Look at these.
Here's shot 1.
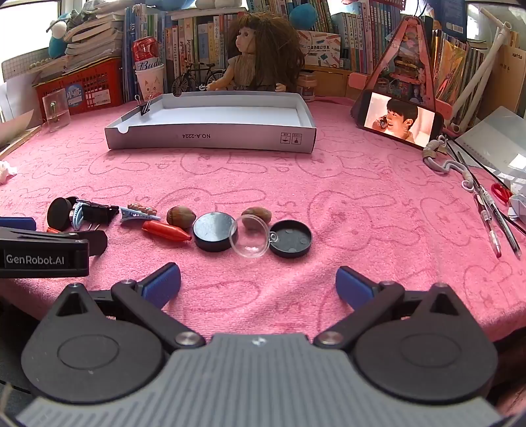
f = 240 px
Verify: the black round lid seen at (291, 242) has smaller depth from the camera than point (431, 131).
Yes
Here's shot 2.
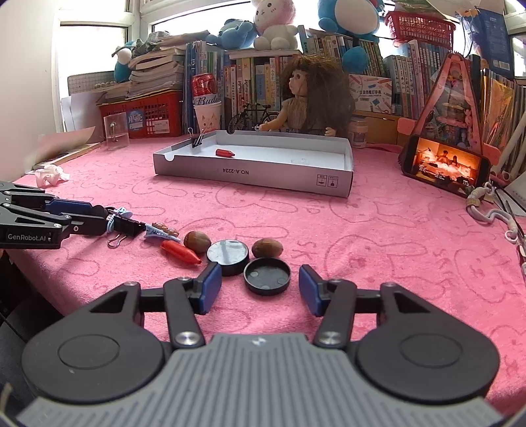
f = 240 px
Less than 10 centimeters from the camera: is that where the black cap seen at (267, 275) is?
No
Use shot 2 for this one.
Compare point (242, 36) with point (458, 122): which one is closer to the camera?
Point (458, 122)
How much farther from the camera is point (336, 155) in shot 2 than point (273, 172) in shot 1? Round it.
20 centimeters
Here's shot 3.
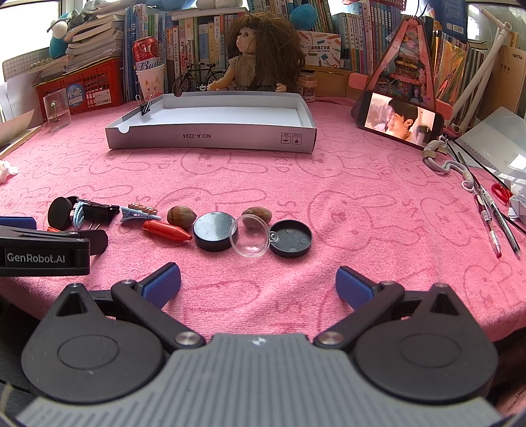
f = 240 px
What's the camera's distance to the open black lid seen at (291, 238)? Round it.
18 centimeters
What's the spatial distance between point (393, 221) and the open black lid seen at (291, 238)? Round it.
11 centimeters
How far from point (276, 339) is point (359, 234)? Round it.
16 centimeters
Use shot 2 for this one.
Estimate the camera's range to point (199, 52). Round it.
61 centimeters
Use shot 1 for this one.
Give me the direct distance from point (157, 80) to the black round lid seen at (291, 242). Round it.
58 centimeters
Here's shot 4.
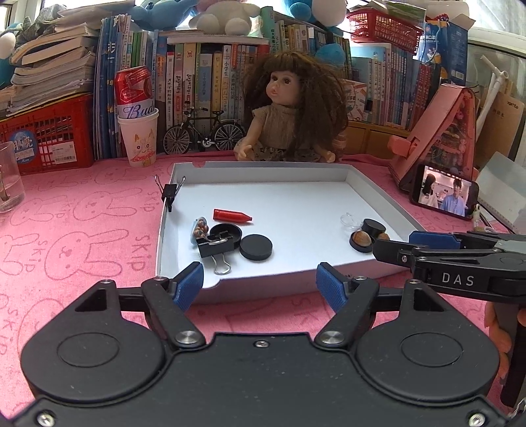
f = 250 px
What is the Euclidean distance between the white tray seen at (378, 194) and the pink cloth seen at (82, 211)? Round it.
44 centimeters
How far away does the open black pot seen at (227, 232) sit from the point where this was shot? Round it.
24 centimeters
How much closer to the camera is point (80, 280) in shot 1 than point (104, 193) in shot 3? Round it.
9 centimeters
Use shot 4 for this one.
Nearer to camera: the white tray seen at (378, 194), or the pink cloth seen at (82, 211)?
The pink cloth
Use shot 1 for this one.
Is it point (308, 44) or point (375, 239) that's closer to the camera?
Point (375, 239)
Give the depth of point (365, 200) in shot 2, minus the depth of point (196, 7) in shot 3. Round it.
-22 centimeters
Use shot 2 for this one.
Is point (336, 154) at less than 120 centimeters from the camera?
Yes
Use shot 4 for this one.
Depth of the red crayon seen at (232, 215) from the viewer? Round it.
29 centimeters
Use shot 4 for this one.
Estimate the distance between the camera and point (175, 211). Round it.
29 centimeters
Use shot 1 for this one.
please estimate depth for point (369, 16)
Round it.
46 centimeters
